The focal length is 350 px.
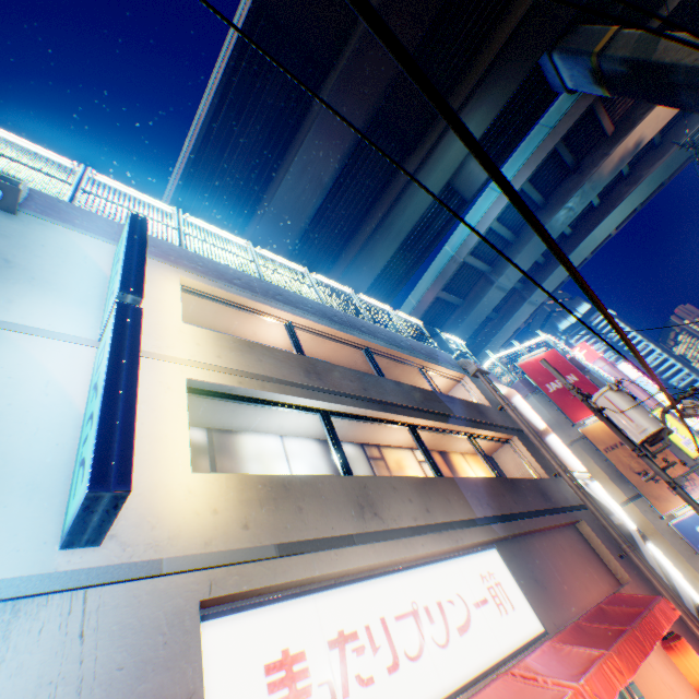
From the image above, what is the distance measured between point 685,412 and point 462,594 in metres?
8.24

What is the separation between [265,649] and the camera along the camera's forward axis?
3572 millimetres

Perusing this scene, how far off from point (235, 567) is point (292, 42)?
21.5 m

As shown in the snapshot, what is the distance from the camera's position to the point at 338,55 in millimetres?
17250

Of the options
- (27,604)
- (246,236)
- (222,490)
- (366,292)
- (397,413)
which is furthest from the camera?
(366,292)

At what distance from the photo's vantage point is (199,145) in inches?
705

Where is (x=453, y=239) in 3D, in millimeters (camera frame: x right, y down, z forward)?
(8706, -9162, 29172)

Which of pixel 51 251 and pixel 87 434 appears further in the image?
pixel 51 251

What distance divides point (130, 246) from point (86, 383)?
2289mm

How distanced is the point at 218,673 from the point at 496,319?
117 feet

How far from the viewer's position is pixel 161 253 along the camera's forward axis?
756 cm

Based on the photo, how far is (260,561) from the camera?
156 inches

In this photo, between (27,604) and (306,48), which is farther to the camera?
(306,48)

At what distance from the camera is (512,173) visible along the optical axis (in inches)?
1024

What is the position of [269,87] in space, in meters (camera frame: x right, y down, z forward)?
(-4.01, -13.07, 17.47)

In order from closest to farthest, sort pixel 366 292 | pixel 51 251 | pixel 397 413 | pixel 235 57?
pixel 51 251
pixel 397 413
pixel 235 57
pixel 366 292

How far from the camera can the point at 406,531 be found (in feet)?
18.6

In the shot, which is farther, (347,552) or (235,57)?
(235,57)

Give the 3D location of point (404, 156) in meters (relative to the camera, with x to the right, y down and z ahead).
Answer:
(3.51, -12.26, 22.23)

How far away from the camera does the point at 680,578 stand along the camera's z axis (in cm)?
1101

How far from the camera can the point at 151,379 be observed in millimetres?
4926

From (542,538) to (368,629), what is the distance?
6.40 m

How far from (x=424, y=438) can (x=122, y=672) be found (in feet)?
26.6
